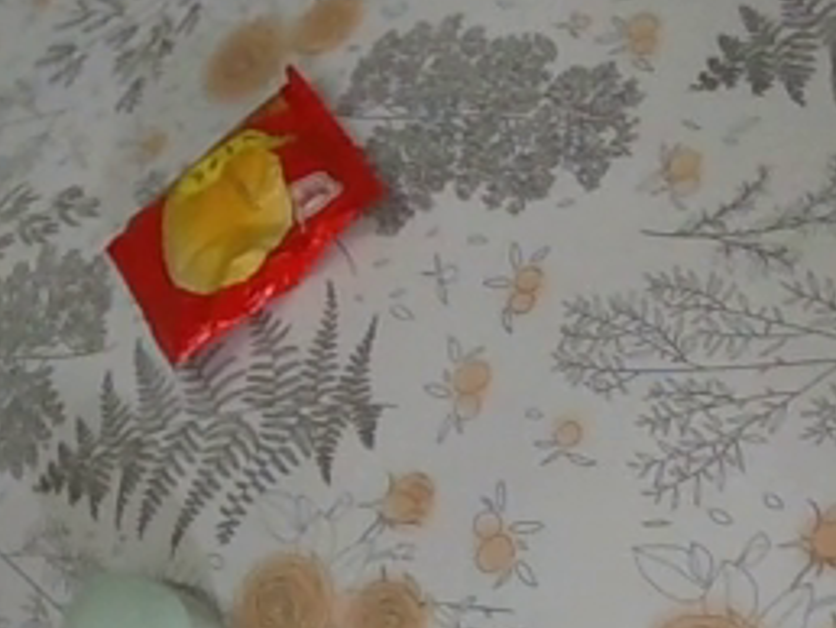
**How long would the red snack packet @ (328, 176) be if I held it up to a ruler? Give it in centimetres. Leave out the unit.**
10.1

